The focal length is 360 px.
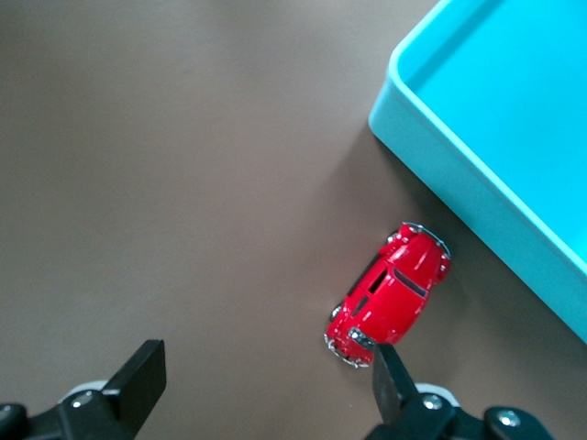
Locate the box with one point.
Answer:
[495, 148]

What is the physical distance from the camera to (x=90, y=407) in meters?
0.100

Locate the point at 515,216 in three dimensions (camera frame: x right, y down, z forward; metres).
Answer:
(0.086, -0.002, 0.139)

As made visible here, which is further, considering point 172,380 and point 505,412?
point 172,380

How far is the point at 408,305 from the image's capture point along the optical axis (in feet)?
0.552

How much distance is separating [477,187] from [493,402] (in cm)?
13.8

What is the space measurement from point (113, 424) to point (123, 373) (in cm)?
3.6

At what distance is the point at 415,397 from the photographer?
0.109 metres

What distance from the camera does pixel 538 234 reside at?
0.443 ft

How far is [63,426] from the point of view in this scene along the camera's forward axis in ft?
0.306

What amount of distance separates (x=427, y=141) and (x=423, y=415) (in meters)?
0.104

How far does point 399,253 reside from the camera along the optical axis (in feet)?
0.578

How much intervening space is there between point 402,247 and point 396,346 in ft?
0.192

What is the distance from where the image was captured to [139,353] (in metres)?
0.137

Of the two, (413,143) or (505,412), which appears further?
(413,143)

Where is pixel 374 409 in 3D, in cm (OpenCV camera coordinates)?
(4.4, 10.5, 19.7)

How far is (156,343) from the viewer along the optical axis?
14.3 centimetres
